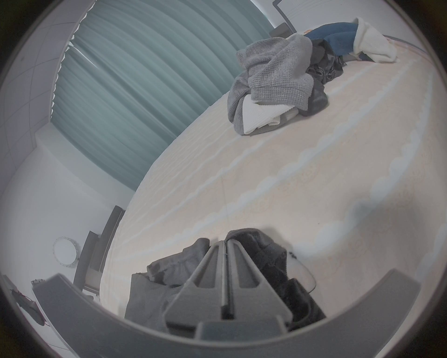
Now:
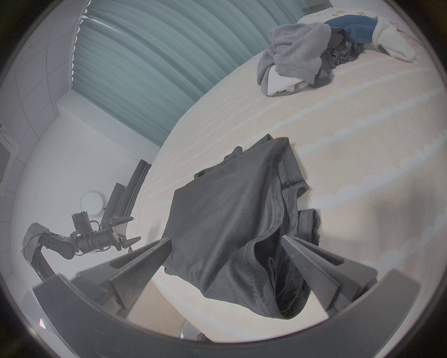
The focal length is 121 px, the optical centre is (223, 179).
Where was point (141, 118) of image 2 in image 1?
[116, 162]
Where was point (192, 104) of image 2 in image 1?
[166, 147]
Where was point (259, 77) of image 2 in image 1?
[231, 113]
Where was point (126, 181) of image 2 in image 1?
[100, 229]
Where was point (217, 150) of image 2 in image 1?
[182, 219]
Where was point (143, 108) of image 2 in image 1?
[117, 151]
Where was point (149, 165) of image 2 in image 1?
[123, 213]
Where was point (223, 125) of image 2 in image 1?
[190, 178]
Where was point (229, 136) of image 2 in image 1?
[197, 197]
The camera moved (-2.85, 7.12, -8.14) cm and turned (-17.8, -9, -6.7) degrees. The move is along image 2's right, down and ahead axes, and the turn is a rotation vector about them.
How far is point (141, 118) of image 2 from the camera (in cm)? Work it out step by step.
Same point in image 1: (116, 162)
Lens distortion: too large to triangulate
Estimated depth: about 178.7 cm
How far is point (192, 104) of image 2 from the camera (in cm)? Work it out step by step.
Same point in image 1: (166, 147)
Lens distortion: too large to triangulate
Estimated depth: about 152.0 cm
